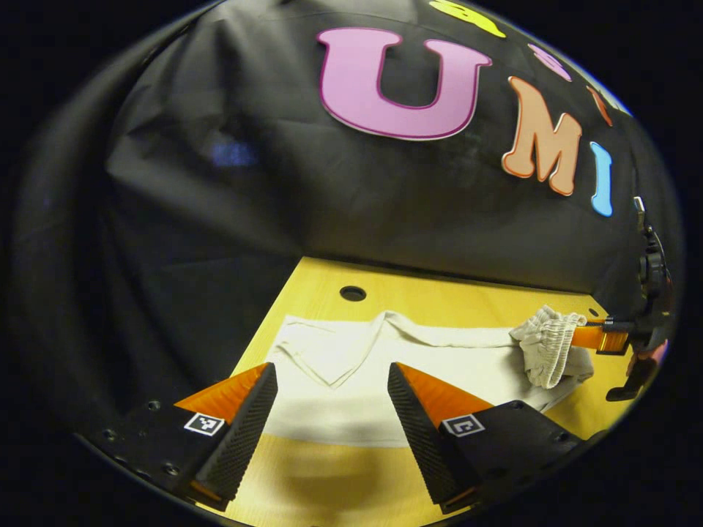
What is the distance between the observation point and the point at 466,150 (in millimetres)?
361

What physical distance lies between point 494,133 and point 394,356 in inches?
19.38

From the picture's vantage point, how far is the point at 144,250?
0.339m

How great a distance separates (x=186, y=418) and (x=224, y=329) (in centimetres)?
51.3

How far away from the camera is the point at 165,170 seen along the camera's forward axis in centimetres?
31.5

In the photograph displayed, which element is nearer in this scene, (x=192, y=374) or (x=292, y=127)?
(x=292, y=127)

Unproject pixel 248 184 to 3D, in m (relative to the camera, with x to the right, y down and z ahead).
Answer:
(-0.200, -0.180, 0.407)

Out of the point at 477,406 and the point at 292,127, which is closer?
the point at 477,406

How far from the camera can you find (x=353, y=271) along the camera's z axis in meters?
0.509

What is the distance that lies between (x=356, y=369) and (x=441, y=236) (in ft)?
1.172

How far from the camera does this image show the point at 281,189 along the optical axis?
0.425 m

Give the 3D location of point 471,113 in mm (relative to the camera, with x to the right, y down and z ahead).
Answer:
(228, -316, 306)

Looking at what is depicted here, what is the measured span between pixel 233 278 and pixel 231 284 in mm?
16

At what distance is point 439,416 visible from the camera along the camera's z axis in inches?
2.99

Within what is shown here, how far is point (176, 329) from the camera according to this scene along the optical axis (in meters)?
0.416

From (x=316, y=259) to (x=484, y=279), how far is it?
0.434m

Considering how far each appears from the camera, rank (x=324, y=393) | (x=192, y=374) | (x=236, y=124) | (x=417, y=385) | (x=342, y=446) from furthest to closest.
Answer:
1. (x=192, y=374)
2. (x=236, y=124)
3. (x=324, y=393)
4. (x=342, y=446)
5. (x=417, y=385)

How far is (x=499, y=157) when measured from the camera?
359 mm

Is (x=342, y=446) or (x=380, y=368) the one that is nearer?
(x=342, y=446)

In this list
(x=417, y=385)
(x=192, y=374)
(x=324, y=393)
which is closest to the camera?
(x=417, y=385)

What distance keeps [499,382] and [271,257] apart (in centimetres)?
51.4

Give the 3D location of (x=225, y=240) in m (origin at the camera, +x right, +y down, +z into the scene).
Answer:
(-0.262, -0.056, 0.437)

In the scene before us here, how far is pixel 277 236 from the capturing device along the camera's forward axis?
48.8 cm
